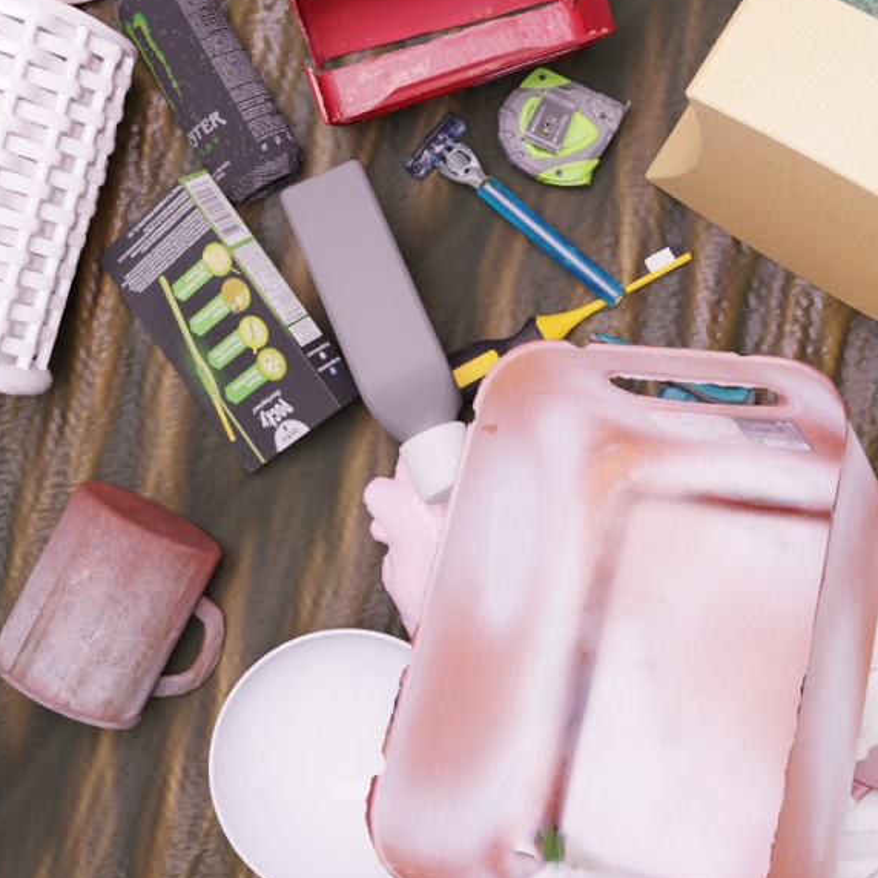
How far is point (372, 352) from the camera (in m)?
0.712
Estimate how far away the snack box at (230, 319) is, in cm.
77.2
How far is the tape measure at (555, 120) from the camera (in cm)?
77.9
